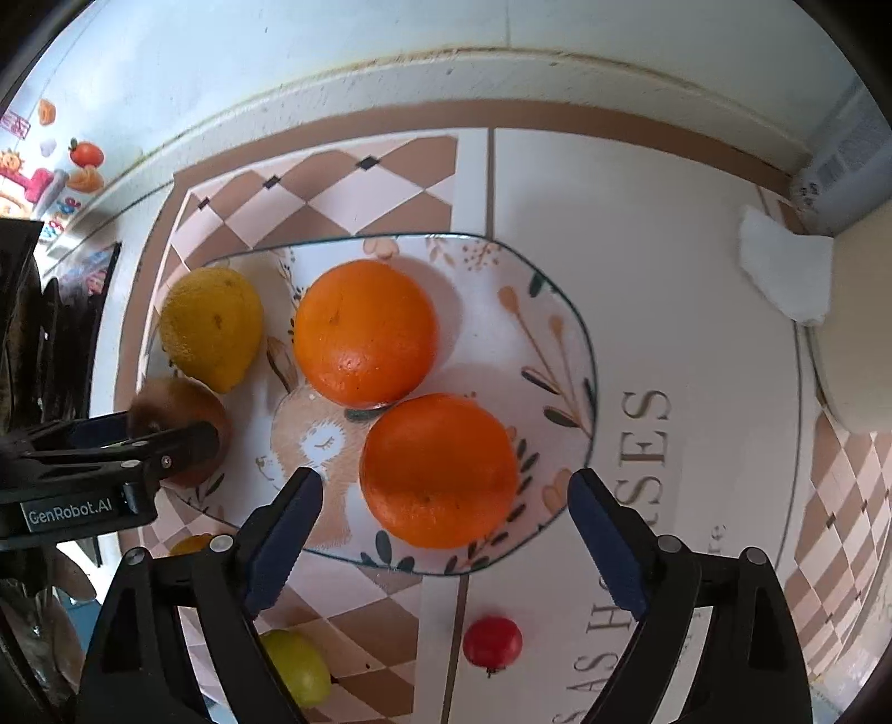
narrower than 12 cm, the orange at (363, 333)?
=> yes
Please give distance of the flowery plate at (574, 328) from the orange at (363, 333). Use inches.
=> approx. 3.4 in
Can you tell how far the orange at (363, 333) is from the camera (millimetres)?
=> approx. 124 mm
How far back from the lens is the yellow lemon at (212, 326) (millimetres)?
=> approx. 133 mm
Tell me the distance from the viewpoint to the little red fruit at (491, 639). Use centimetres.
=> approx. 13.4 cm
